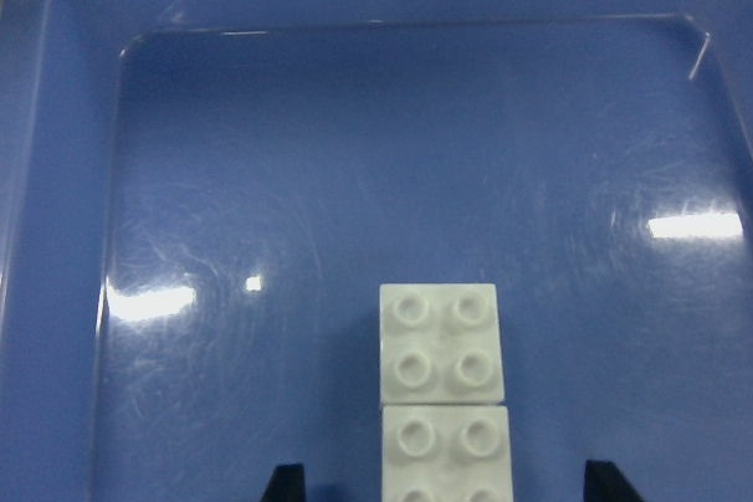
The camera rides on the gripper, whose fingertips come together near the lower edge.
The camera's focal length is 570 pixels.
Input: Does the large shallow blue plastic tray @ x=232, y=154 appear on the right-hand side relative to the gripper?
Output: no
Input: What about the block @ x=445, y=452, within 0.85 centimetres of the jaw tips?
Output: no
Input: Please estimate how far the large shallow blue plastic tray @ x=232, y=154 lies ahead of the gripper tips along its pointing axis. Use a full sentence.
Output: Along where the gripper points, the separation between its tips and the large shallow blue plastic tray @ x=232, y=154 is 4.2 centimetres.
